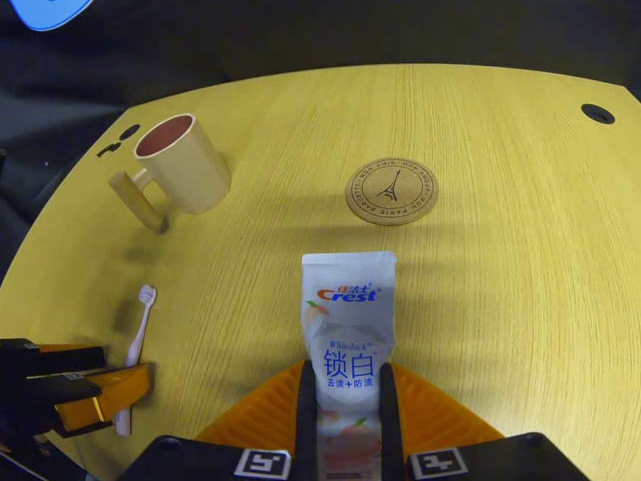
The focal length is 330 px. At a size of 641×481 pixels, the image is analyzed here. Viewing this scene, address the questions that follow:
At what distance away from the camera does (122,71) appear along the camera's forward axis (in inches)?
19.57

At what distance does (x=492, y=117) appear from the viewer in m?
0.356

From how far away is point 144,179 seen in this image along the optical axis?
11.90 inches

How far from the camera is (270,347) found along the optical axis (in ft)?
0.822

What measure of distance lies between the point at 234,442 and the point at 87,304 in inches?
14.25

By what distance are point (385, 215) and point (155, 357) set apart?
10.83 inches

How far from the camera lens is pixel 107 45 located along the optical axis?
410mm

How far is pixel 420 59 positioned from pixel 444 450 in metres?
0.578

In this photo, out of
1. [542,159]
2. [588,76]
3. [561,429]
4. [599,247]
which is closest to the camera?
[561,429]

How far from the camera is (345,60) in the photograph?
0.482m

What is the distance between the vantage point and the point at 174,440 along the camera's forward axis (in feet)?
0.220

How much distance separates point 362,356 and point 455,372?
0.121m

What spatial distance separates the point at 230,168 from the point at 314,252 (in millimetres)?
197

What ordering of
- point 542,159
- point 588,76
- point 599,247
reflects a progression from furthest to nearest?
1. point 588,76
2. point 542,159
3. point 599,247

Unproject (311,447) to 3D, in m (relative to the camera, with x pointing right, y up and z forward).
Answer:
(-0.004, -0.069, 0.076)

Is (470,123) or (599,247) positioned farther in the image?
(470,123)

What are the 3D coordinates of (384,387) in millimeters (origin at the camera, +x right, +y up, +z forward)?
(24, -66, 114)

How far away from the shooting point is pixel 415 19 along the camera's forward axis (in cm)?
36.6

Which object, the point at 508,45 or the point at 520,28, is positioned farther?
the point at 508,45

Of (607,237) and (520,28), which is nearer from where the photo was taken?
(607,237)

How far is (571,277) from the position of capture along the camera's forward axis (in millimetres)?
215

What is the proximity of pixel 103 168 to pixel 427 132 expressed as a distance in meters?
0.572

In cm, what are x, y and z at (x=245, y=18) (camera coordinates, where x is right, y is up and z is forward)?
(-13.2, 40.6, 39.6)
